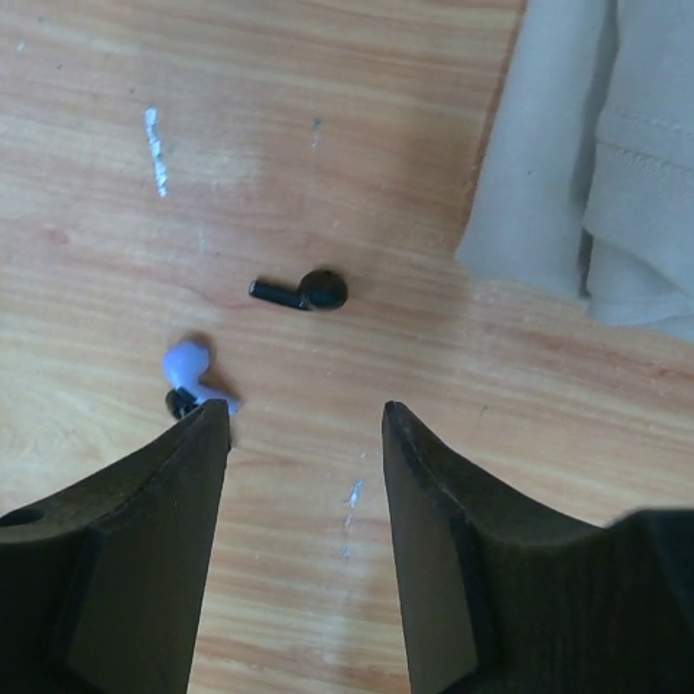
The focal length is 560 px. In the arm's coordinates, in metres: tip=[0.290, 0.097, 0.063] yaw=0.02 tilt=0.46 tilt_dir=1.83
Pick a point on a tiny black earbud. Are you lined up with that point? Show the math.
Tiny black earbud: at (321, 289)
Spot straight below the gripper: (326, 340)
Error right in the image ~ -0.001 m
Error up in the image ~ 0.022 m
Image right, in the arm's axes = (cos(yaw), sin(yaw)) = (cos(0.02), sin(0.02)) = (1.000, 0.020)
Image up, in the arm's axes = (-sin(yaw), cos(yaw)) = (-0.020, 1.000)
Move = error right * image right + error up * image up = -0.001 * (1.000, 0.020) + 0.022 * (-0.020, 1.000) = (-0.001, 0.022) m
New position = tip + move = (0.290, 0.097) + (-0.001, 0.022) = (0.289, 0.119) m
Distance to move = sqrt((-0.001)**2 + 0.022**2) = 0.022 m
Lined up (within 0.02 m)? 0.022 >= 0.02, so no
